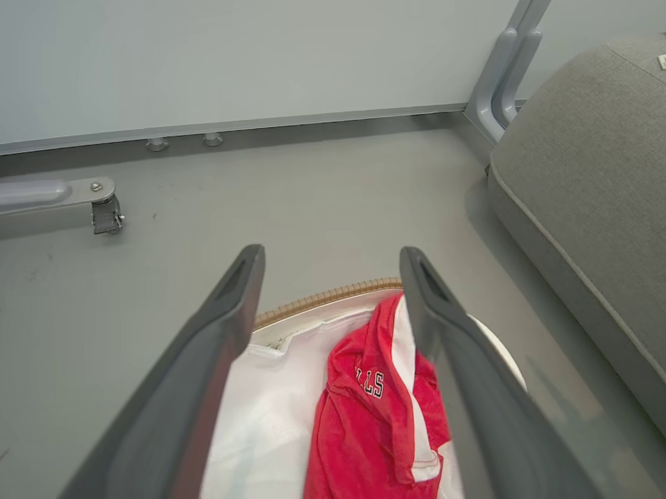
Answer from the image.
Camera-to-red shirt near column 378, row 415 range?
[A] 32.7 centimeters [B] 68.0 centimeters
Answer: [A] 32.7 centimeters
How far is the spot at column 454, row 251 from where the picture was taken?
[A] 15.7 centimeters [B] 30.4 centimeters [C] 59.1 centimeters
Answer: [C] 59.1 centimeters
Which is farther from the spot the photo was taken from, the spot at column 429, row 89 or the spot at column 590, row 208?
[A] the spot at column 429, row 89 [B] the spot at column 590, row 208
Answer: [A] the spot at column 429, row 89
